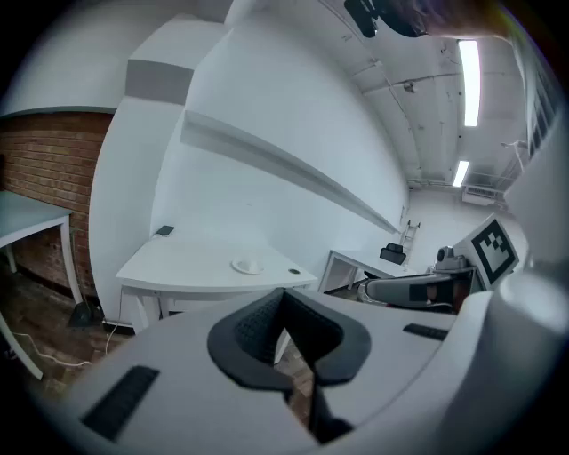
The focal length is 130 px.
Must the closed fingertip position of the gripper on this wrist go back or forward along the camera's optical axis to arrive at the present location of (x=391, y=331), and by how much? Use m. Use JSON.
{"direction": "back", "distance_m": 0.066}

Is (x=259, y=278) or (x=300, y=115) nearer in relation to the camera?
(x=259, y=278)

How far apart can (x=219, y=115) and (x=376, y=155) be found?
222.1cm

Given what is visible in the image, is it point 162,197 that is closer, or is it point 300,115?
point 162,197

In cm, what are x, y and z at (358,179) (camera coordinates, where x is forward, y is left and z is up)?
(151.0, -93.0, 55.8)

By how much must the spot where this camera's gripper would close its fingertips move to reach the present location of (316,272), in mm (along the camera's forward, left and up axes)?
(1484, -399, -555)

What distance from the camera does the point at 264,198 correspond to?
1044 millimetres

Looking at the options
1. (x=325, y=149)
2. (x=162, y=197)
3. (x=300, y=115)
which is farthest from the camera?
(x=325, y=149)

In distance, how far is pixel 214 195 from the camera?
2.741 feet

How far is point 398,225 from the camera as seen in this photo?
3.137m

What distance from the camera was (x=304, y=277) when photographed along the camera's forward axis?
628 mm

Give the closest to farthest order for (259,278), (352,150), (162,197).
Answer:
1. (259,278)
2. (162,197)
3. (352,150)

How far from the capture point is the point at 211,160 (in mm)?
776

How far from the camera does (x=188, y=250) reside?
55.4 centimetres

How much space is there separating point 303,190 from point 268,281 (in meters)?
0.950

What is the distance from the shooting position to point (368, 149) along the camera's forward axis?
159.2cm

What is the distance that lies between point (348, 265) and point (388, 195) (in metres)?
1.610

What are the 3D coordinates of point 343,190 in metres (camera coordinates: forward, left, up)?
(1.471, -0.693, 0.386)

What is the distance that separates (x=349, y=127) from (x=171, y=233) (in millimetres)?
1975

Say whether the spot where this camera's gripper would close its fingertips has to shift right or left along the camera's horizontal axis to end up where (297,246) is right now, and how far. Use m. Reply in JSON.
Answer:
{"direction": "right", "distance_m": 0.124}

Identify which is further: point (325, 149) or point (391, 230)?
point (391, 230)

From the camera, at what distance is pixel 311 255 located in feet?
4.839

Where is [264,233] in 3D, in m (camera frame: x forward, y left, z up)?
(1.100, 0.163, -0.080)

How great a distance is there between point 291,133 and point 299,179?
41.4 cm

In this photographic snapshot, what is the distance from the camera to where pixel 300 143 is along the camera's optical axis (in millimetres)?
953

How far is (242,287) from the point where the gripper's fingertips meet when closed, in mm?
393

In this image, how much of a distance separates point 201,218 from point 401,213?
4.566 meters
